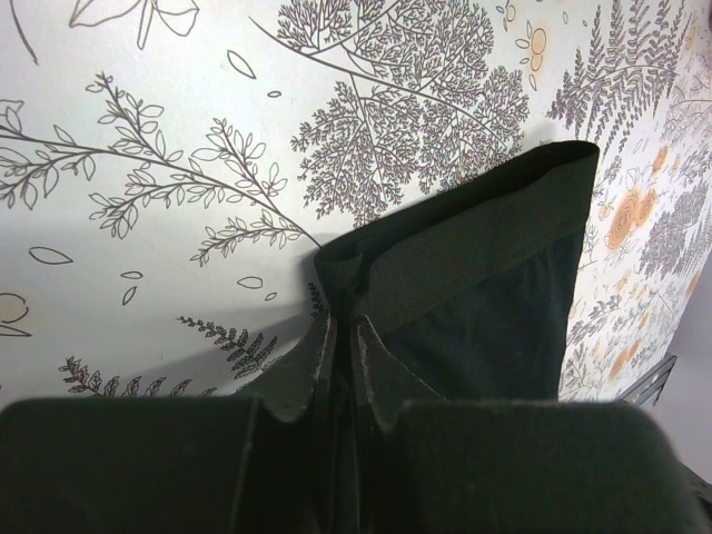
Prompt: Estimate the real-world distance between pixel x=187, y=191 and pixel x=494, y=62. Round it.
Response: 13 centimetres.

Prompt: Tell me the distance between pixel x=31, y=288 and pixel x=391, y=362. Round it.
Response: 8 centimetres.

Prompt: In terms of distance from the camera, does pixel x=494, y=62 exceed pixel x=187, y=191?
Response: Yes.

Prompt: How far do you reckon pixel x=527, y=364 is from pixel x=550, y=180? Round it.
Response: 12 centimetres.

Prompt: Camera distance of pixel x=527, y=364? Round it.
Response: 28 centimetres.

Prompt: Give me the depth of pixel x=696, y=215. Round it.
Response: 46 centimetres.

Prompt: Please report the distance between the lens and pixel x=31, y=288. Round it.
Response: 9 centimetres.

Prompt: Estimate the distance from the camera to pixel x=391, y=362. Round it.
Response: 10 centimetres.

